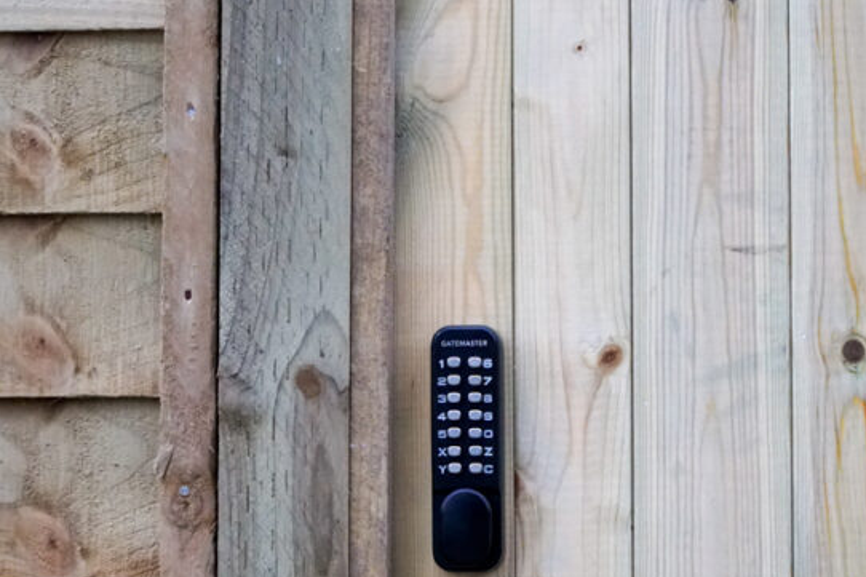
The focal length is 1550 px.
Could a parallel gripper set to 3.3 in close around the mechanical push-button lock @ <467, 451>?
Yes

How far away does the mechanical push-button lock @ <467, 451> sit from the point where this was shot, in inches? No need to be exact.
44

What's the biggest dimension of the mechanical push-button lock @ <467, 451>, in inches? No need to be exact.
7

